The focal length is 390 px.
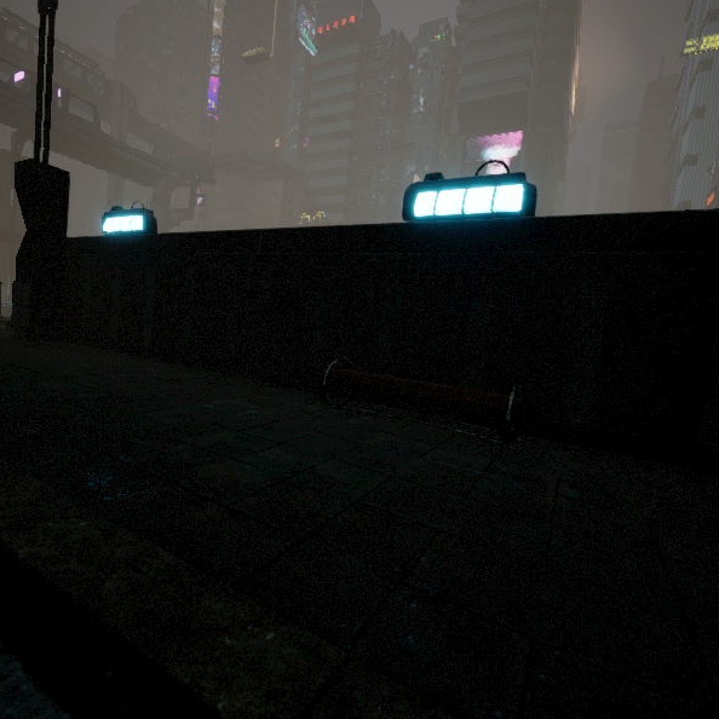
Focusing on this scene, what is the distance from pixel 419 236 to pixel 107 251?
5.88 metres

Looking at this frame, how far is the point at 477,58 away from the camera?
51537 mm

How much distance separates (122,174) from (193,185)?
7.94 metres

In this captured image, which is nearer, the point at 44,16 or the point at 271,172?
the point at 44,16

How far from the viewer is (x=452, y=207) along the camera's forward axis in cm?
383

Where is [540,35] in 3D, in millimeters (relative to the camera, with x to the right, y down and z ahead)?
(25007, -44589, 52297)

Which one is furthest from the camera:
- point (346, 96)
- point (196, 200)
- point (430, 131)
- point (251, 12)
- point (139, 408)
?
point (251, 12)

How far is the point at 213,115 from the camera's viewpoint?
8006 cm

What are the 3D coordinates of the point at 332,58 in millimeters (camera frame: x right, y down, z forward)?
(-4531, -50448, 64752)

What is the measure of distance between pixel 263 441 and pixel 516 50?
213ft

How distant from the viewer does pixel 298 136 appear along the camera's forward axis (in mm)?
70424

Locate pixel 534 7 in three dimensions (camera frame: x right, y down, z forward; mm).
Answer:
(22250, -44582, 48125)

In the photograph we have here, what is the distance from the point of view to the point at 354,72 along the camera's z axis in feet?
206

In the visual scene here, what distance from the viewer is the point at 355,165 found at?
63.9m

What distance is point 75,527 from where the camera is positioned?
4.65 ft

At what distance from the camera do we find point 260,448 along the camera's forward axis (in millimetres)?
2498

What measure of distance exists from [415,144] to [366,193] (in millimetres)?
10804

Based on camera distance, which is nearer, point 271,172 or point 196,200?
point 196,200

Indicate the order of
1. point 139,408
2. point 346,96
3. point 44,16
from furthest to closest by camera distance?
point 346,96 > point 44,16 > point 139,408

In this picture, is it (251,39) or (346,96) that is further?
(251,39)

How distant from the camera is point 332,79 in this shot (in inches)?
2563

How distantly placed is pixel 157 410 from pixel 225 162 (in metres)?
62.3

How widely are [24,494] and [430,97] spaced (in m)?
72.1
